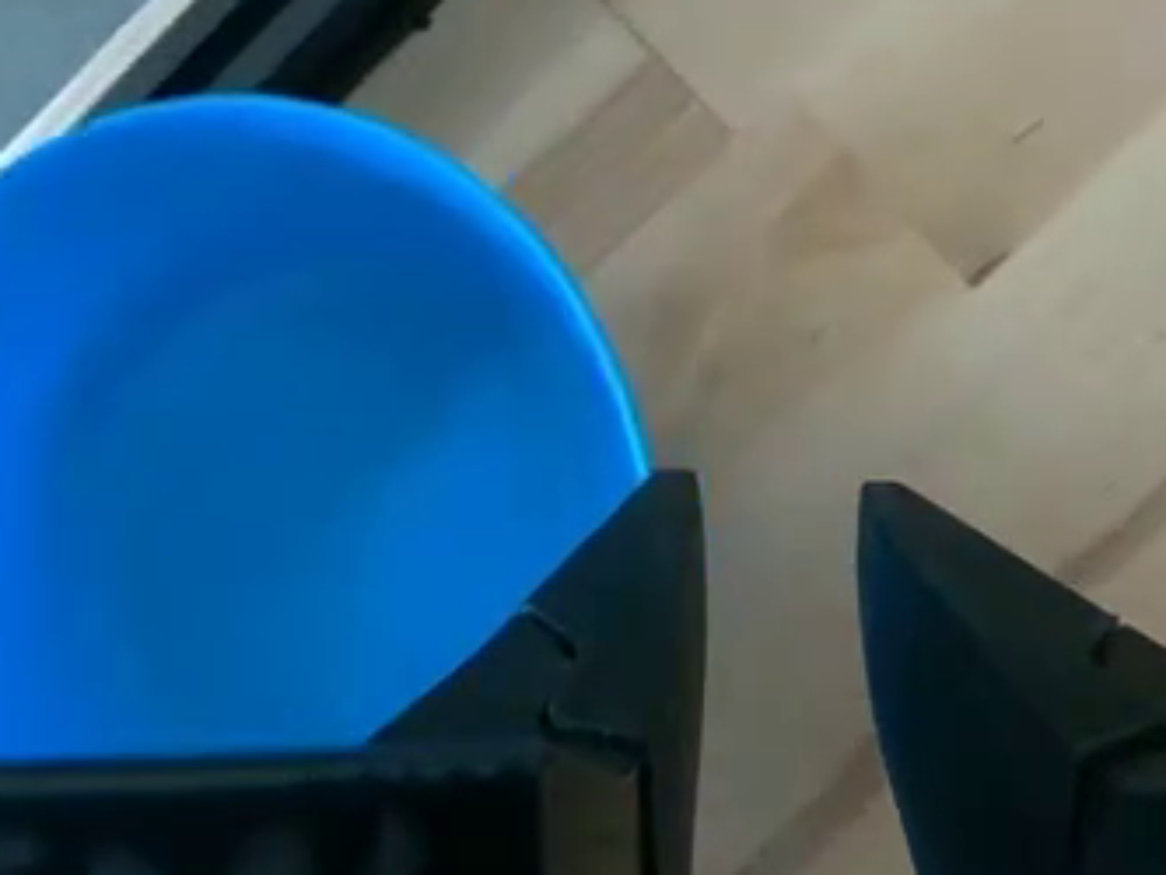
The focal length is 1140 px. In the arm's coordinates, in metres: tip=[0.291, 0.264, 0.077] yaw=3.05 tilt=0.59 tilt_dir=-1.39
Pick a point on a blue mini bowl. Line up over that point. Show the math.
Blue mini bowl: at (204, 439)
Going straight down, the gripper lands at: (831, 545)
Gap right in the image ≈ -0.100 m
Gap up in the image ≈ 0.018 m
Image right, in the arm's axes = (cos(yaw), sin(yaw)) = (cos(3.05), sin(3.05)) = (-0.996, 0.091)
Image up, in the arm's axes = (-sin(yaw), cos(yaw)) = (-0.091, -0.996)
Move = gap right · image right + gap up · image up = -0.100 · (-0.996, 0.091) + 0.018 · (-0.091, -0.996) = (0.098, -0.027) m
Goal = tip + move = (0.291, 0.264) + (0.098, -0.027) = (0.389, 0.237) m
Distance to move = √(0.098² + (-0.027)²) = 0.102 m
Lined up already (within 0.02 m)? 0.102 ≥ 0.02, so no
